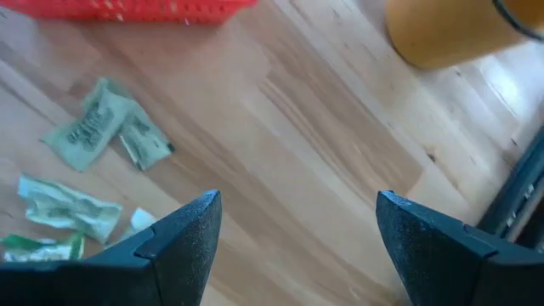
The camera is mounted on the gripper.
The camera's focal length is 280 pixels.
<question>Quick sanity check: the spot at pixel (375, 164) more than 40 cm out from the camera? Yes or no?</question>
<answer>no</answer>
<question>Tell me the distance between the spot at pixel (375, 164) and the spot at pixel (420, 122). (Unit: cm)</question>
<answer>6.3 cm</answer>
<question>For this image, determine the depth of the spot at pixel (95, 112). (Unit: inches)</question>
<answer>7.1 in</answer>
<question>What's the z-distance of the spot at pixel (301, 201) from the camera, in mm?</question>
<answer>230 mm</answer>
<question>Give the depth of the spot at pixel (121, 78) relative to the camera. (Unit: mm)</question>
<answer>191 mm</answer>
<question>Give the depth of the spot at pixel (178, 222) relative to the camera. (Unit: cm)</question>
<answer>7.8 cm</answer>
